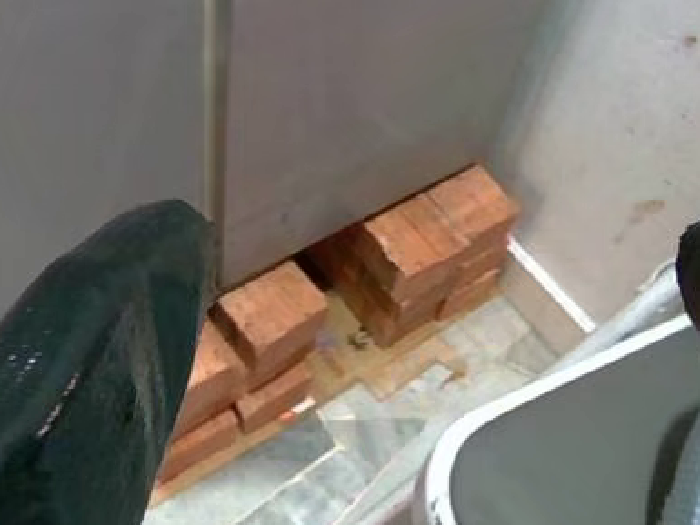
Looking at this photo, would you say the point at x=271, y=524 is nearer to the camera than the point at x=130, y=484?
no
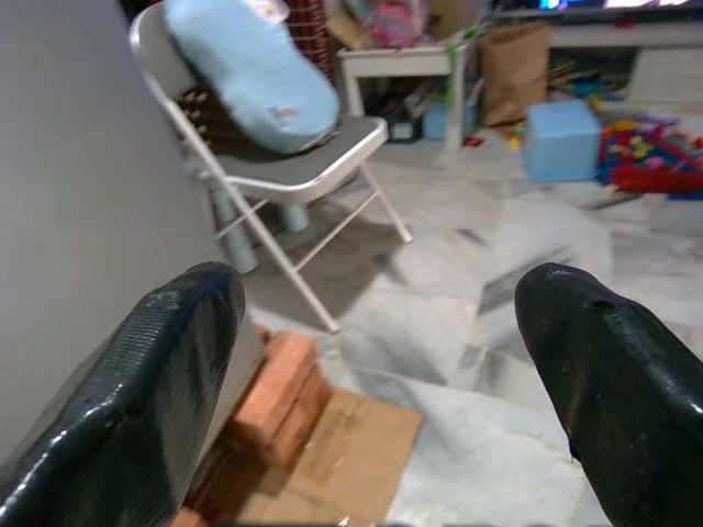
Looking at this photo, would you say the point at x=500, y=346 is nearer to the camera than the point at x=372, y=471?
no
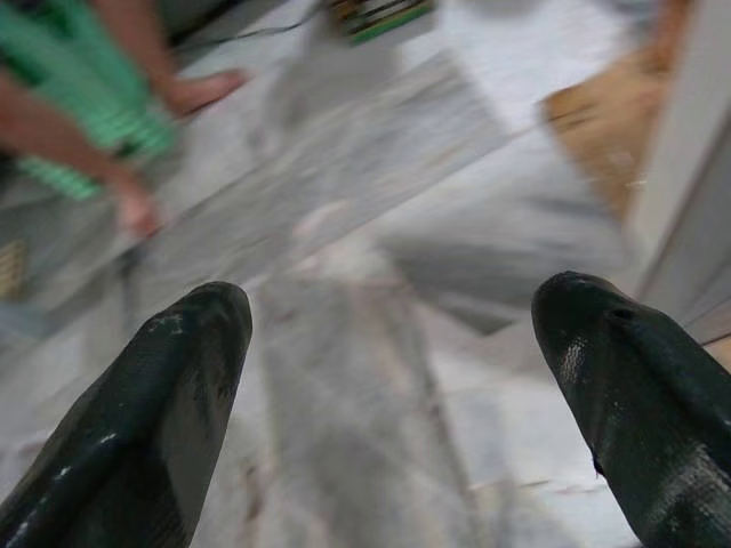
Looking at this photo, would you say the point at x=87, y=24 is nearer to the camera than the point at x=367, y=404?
no
